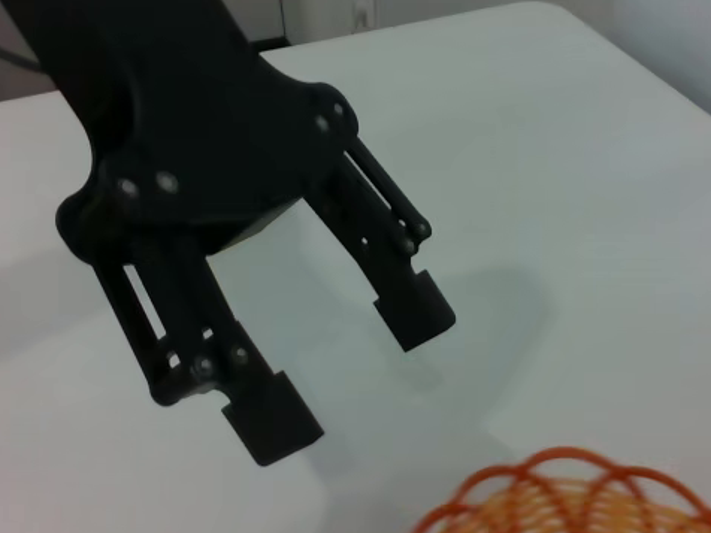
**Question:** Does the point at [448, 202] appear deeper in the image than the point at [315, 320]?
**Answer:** yes

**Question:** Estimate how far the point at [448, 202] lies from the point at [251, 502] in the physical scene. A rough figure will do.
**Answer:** approximately 23 centimetres

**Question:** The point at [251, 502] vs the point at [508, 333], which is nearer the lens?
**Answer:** the point at [251, 502]

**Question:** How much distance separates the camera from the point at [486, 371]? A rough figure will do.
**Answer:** approximately 42 centimetres

